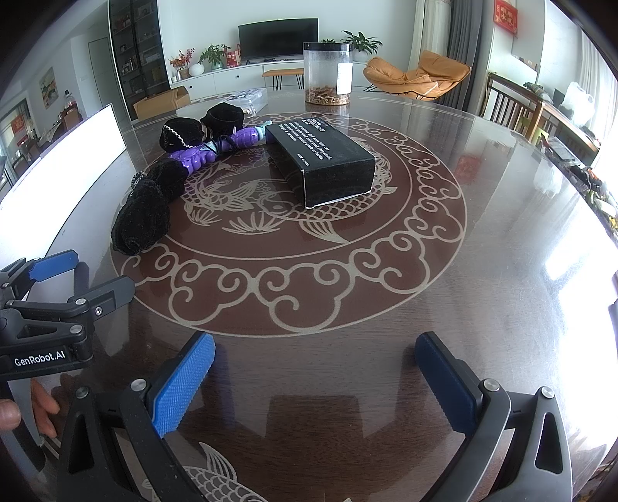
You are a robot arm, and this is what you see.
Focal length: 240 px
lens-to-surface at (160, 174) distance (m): 0.154
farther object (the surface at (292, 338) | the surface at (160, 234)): surface at (160, 234)
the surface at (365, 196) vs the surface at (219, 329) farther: surface at (365, 196)
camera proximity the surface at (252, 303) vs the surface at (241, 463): surface at (241, 463)
